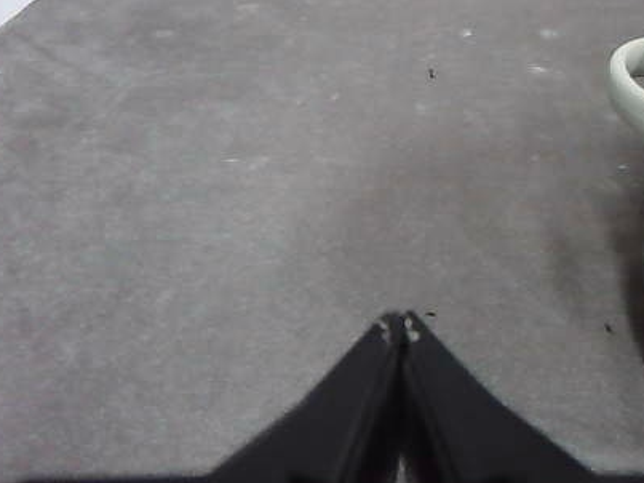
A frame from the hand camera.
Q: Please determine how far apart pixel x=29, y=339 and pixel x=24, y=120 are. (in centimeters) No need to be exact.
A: 21 centimetres.
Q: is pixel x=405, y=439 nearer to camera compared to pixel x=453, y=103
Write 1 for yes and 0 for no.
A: 1
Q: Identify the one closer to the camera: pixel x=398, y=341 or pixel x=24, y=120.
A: Pixel x=398, y=341.
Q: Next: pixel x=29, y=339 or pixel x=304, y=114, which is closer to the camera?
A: Pixel x=29, y=339.
